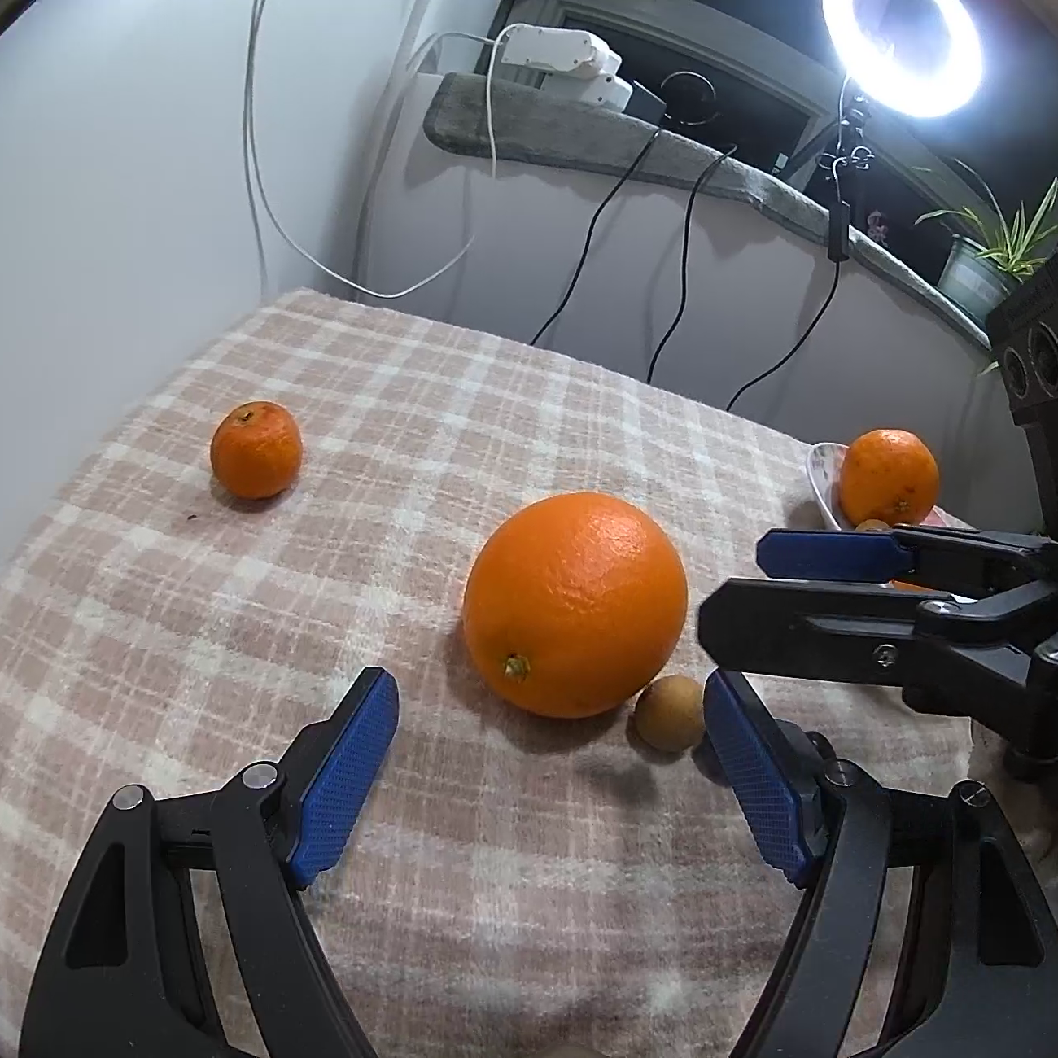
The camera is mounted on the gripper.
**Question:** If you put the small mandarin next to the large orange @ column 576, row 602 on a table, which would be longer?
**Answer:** The large orange

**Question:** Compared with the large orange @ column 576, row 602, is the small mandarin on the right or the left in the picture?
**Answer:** Left

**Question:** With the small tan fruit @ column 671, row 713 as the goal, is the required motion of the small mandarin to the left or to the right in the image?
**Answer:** Right

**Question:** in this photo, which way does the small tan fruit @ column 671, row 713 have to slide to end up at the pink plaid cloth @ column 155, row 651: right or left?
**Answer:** Left

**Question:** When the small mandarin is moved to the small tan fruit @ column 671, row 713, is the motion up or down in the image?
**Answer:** Down

